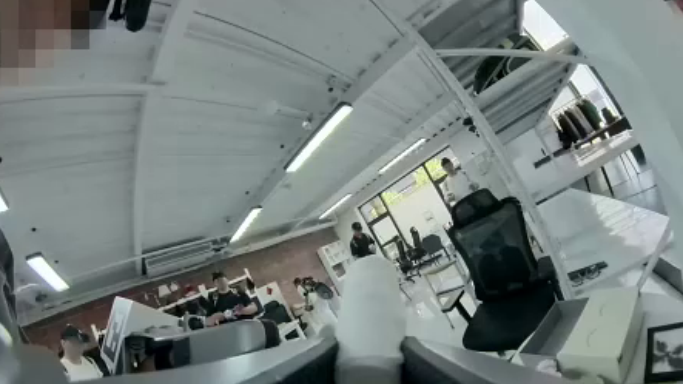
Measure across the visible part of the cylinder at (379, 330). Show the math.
Real size ≈ 3.3 cm
Opposite edges: (335, 330), (406, 330)
Size in pixels = 406 - 335 = 71 px
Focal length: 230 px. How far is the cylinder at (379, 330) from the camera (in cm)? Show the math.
Depth = focal length · real size / size in pixels = 230 · 3.3 / 71 = 10.7 cm
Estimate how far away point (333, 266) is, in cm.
569.4
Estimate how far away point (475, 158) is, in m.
5.175
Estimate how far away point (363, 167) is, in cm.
505.4
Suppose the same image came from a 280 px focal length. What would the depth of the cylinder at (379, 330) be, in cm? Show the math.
Depth = focal length · real size / size in pixels = 280 · 3.3 / 71 = 13.0 cm
